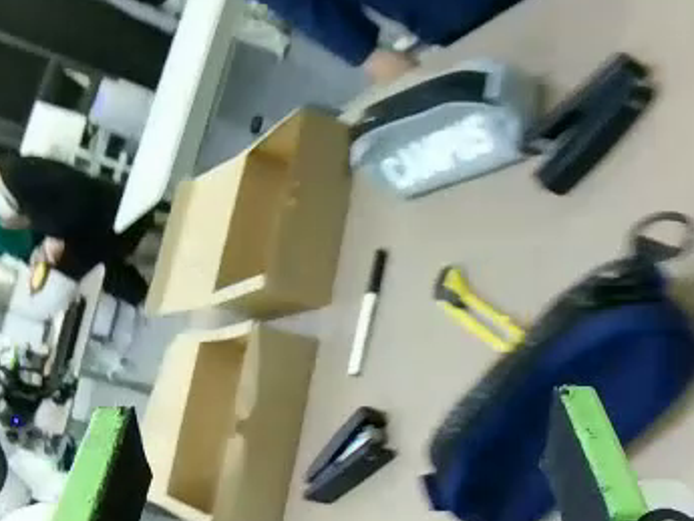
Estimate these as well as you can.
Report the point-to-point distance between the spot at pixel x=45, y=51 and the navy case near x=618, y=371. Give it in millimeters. 6444
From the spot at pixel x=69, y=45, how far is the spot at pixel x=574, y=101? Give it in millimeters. 6279
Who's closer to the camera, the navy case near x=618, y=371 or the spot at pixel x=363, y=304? navy case near x=618, y=371
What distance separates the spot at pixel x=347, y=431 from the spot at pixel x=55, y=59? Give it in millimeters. 6141
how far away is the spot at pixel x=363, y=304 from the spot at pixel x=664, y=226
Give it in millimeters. 381
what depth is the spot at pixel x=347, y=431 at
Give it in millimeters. 693
